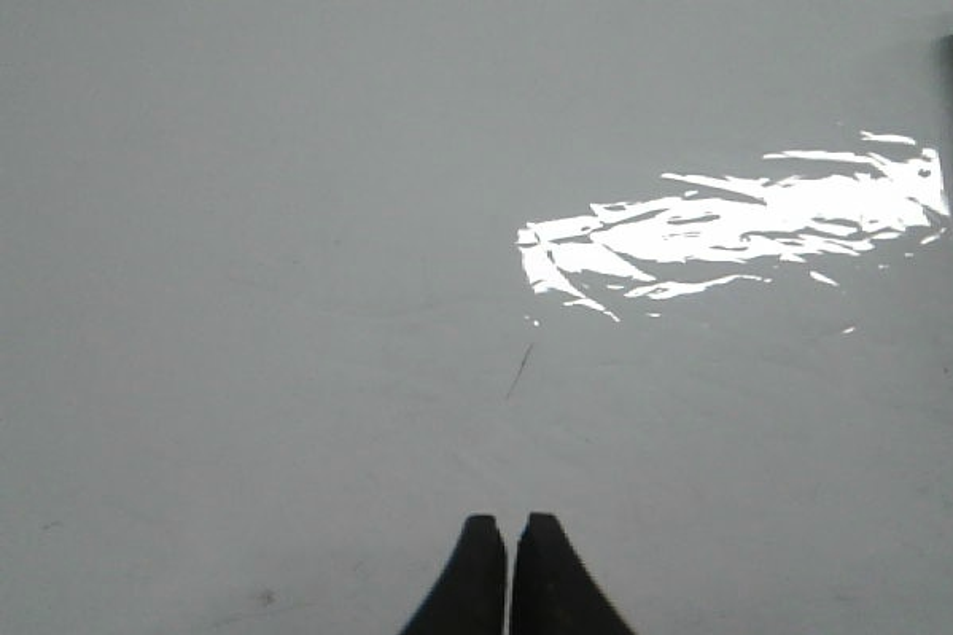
the bare board at [320, 285] L/R of the gripper: left
wrist cam up-down from the gripper axis to the bare board at [320, 285]: up: 0.009 meters
sideways move to the short thin dark stroke at [521, 373]: right: 0.005 meters
TCP approach distance the bare board at [320, 285]: 0.123 meters
